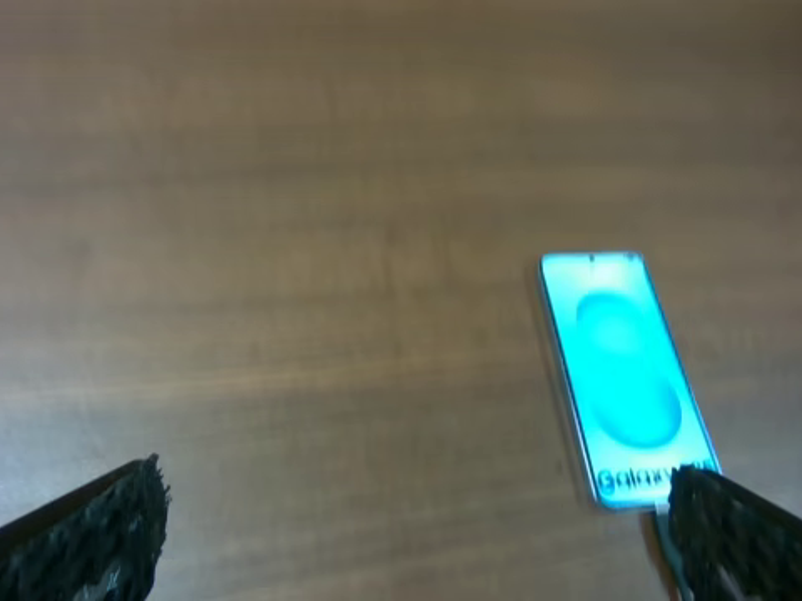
Say how far the tool tip is from the phone.
Options: 22.2 centimeters | 13.2 centimeters
=> 22.2 centimeters
